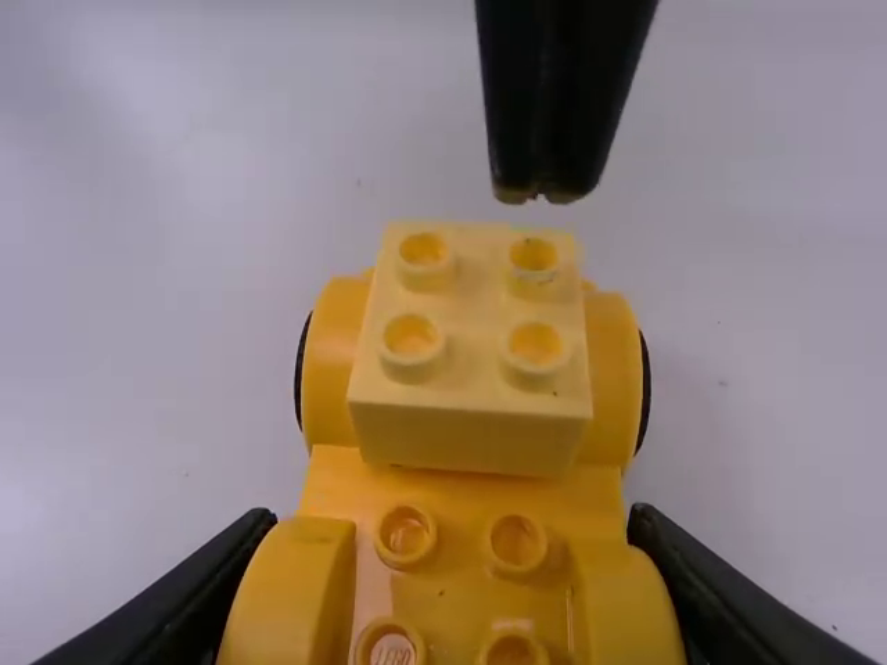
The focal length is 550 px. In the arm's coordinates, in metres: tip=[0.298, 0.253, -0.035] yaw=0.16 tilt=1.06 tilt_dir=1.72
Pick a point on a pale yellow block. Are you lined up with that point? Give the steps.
Pale yellow block: pixel (469, 430)
Going straight down, the gripper lands at: (449, 538)
Gap right in the picture ≈ 0.003 m
Gap up in the picture ≈ 0.008 m
Picture right, in the arm's axes = (cos(yaw), sin(yaw)) = (cos(0.16), sin(0.16)) = (0.987, 0.159)
Picture up, in the arm's axes = (-sin(yaw), cos(yaw)) = (-0.159, 0.987)
Move = gap right × picture right + gap up × picture up = 0.003 × (0.987, 0.159) + 0.008 × (-0.159, 0.987) = (0.002, 0.008) m
Goal = tip + move = (0.298, 0.253) + (0.002, 0.008) = (0.300, 0.261) m
Distance to move = √(0.002² + 0.008²) = 0.008 m
Lined up (within 0.02 m)? 0.008 < 0.02, so yes
